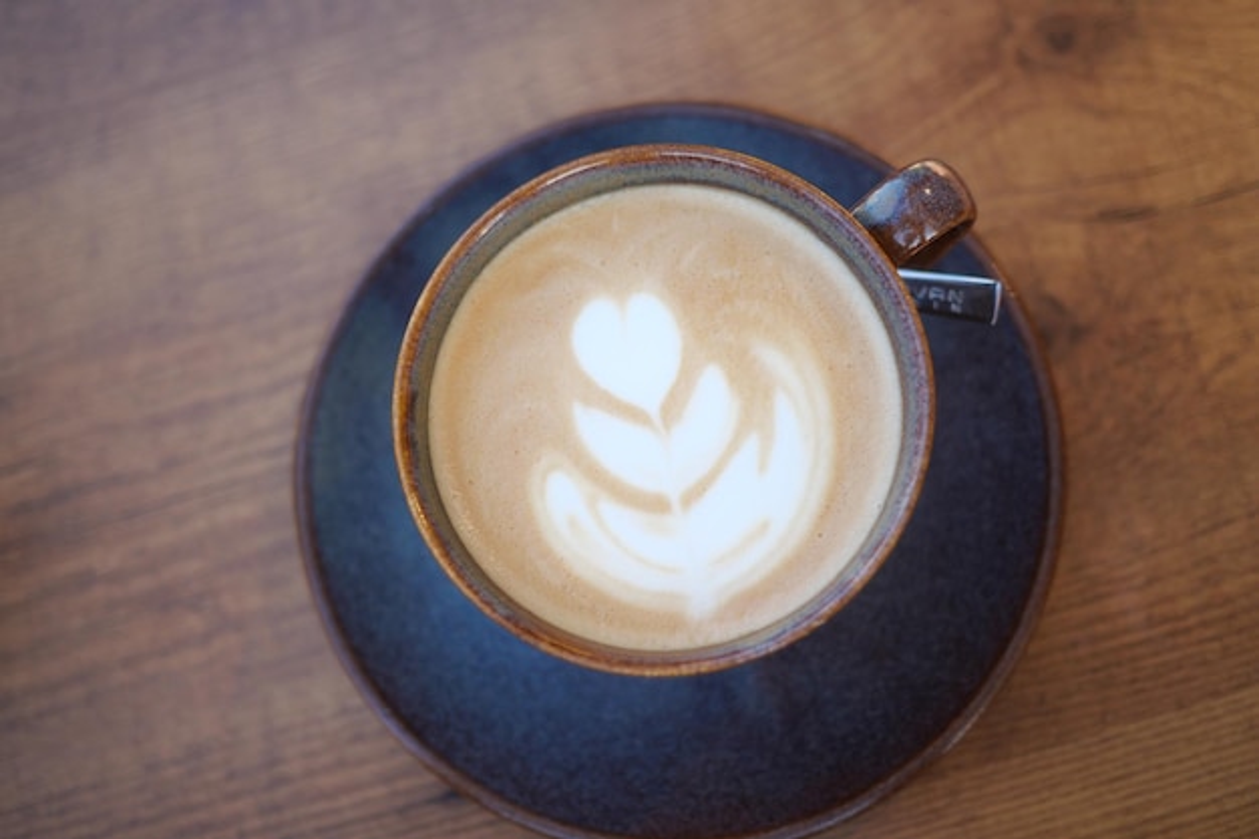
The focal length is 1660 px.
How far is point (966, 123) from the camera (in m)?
0.33
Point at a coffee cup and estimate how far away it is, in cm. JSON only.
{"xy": [670, 403], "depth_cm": 29.1}
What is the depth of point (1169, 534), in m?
0.32
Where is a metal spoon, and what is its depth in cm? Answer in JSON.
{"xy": [954, 294], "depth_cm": 29.9}
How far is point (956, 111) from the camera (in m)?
0.33
